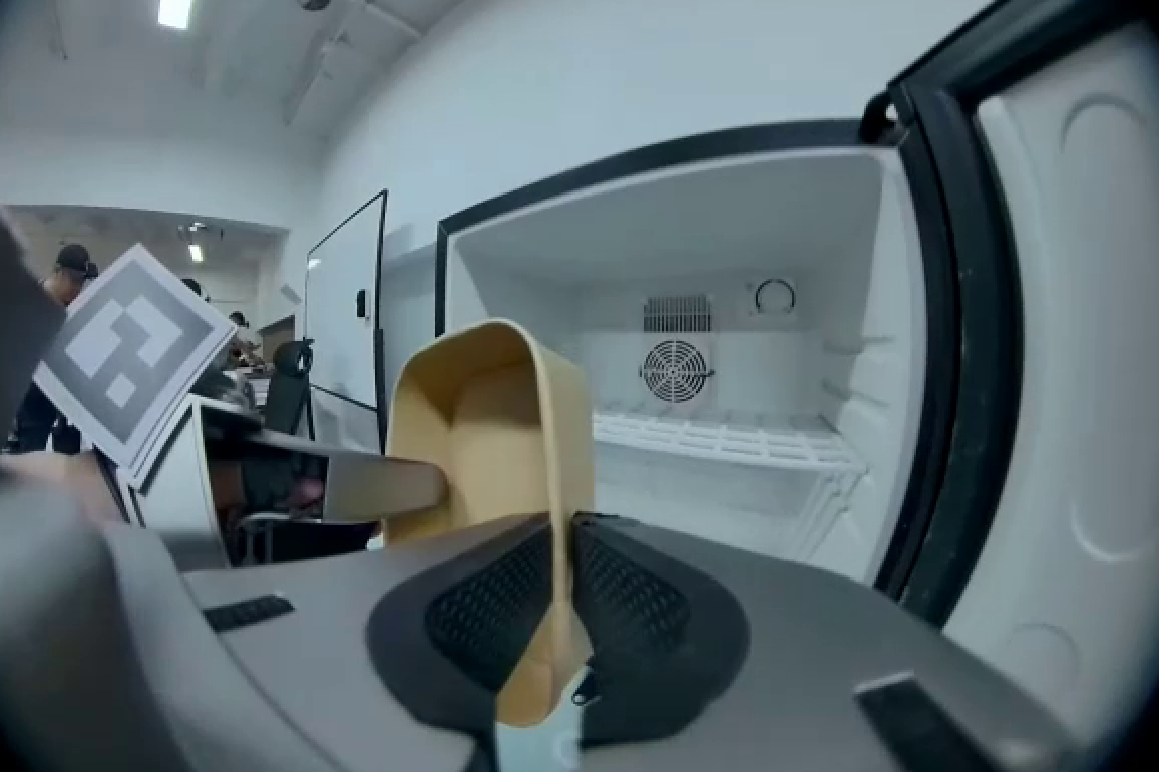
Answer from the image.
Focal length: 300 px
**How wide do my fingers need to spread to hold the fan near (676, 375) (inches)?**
I'd estimate 3.3 inches.

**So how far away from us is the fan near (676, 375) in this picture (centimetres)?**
It's 37.4 centimetres away.

